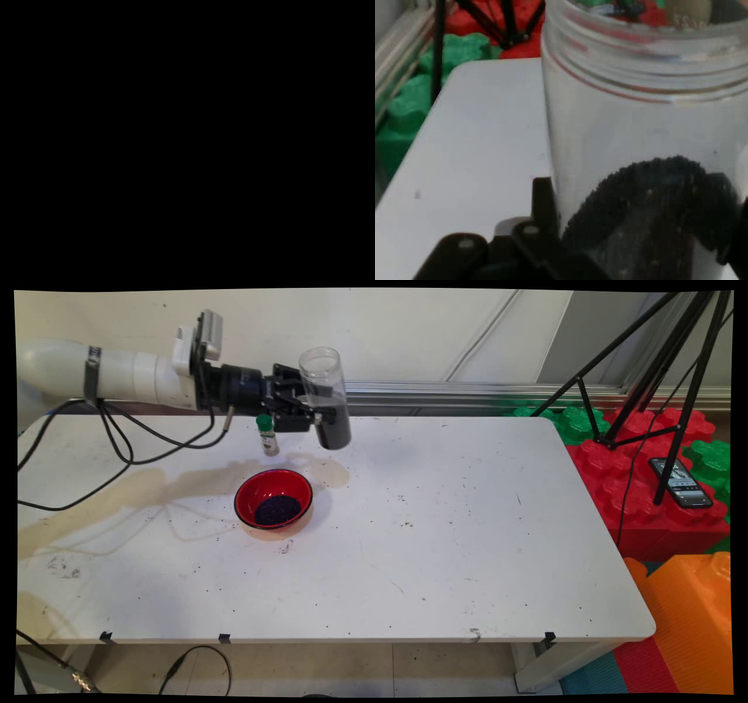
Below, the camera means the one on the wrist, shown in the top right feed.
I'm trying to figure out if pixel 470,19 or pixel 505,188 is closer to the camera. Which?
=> Pixel 505,188 is the nearer one.
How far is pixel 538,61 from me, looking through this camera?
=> 81.5 centimetres, roughly.
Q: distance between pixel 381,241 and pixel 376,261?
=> About 2.6 centimetres apart.
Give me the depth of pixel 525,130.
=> 67.8 centimetres or so.
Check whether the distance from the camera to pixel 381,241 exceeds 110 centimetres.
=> No.
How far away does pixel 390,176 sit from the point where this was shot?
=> 94.4 centimetres or so.
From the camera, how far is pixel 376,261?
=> Depth: 52.6 centimetres.
